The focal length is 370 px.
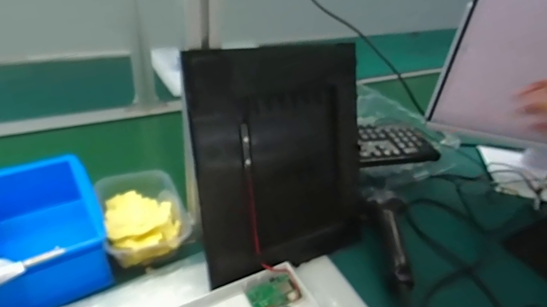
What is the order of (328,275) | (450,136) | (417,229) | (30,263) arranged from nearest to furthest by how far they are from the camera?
(30,263), (328,275), (417,229), (450,136)

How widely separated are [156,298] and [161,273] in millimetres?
43

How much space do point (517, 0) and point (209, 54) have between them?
1.205 feet

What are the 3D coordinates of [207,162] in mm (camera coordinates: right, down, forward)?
(-74, 11, 421)

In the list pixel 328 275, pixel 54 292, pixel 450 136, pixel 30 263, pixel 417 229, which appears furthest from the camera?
pixel 450 136

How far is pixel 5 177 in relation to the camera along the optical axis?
0.518m

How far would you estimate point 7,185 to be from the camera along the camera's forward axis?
0.516 meters

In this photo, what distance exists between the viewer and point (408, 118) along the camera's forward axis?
80.4 centimetres

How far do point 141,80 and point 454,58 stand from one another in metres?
0.624

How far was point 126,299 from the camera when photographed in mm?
448

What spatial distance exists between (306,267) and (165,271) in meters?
0.188

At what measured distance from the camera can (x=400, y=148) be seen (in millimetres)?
634

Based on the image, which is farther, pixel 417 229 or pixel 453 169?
pixel 453 169

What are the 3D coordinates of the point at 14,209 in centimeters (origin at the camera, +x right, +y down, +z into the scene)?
(-35.9, 7.7, 51.5)

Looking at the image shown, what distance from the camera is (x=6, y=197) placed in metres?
0.513

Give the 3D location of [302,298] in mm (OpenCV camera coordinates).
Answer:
(36, 180, 460)

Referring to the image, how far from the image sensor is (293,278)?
0.475m

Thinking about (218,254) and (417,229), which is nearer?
(218,254)

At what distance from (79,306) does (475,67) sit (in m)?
0.622

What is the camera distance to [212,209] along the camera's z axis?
17.13 inches

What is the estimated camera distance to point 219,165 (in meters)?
0.427

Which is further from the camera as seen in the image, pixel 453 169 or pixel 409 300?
pixel 453 169

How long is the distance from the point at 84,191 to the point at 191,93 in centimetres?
21.7
